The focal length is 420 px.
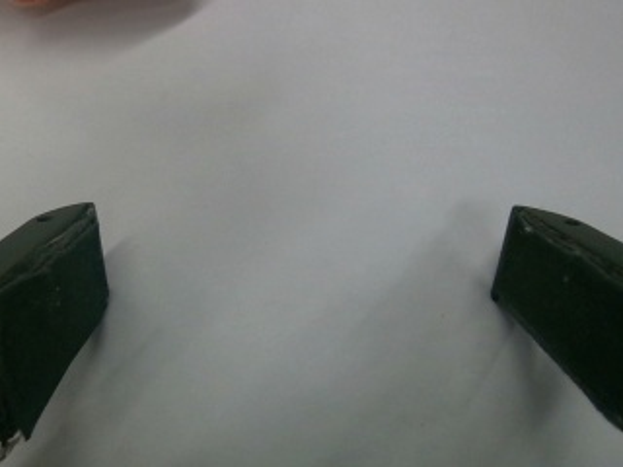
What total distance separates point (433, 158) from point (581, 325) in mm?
58

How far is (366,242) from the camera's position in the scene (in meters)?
0.105

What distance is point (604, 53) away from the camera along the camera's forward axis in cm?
14.1

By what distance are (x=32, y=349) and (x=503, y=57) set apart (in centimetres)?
14.6

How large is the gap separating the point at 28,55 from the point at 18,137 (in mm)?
30

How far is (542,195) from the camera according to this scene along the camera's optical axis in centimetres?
11.7

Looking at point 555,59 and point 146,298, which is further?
point 555,59

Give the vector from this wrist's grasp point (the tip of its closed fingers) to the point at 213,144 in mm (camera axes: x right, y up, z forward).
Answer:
(-26, 26, 0)

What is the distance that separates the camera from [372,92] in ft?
0.410

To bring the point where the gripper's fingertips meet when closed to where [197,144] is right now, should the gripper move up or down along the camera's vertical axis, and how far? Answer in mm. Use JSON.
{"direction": "up", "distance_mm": 26}

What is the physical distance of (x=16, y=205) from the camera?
0.099 m

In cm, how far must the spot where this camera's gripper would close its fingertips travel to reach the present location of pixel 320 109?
3.8

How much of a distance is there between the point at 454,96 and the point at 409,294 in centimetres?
6.4

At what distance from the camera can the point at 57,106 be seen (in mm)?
112

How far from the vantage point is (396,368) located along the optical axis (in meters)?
0.094

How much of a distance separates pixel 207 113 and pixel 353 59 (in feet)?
0.157

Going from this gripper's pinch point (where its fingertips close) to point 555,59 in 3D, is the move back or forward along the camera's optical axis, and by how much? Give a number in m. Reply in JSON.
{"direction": "forward", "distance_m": 0.026}

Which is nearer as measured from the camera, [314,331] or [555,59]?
[314,331]

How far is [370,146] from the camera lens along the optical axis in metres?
0.117

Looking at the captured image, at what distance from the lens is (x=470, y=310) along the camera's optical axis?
0.101 m

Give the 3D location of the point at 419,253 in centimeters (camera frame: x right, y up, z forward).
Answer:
(2.6, -0.5, 10.6)

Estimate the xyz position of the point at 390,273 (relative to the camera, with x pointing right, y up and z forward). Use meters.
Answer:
(0.018, -0.009, 0.103)

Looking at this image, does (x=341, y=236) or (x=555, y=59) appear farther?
(x=555, y=59)

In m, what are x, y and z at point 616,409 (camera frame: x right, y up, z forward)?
(0.046, -0.027, 0.068)

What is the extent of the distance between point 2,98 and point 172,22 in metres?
0.055
